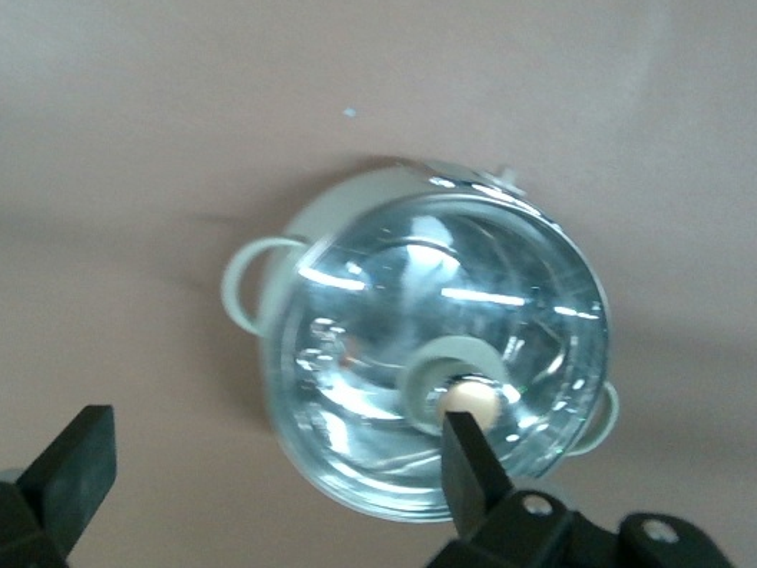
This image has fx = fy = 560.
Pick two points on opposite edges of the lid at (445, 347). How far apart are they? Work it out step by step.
Real span ≈ 24.2 cm
Edges: (276, 426), (596, 278)
Apparent span = sqrt((596 - 276)^2 + (426 - 278)^2) = 353 px
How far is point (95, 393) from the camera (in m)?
0.50
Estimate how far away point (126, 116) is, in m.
0.46
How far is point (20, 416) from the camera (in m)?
0.50
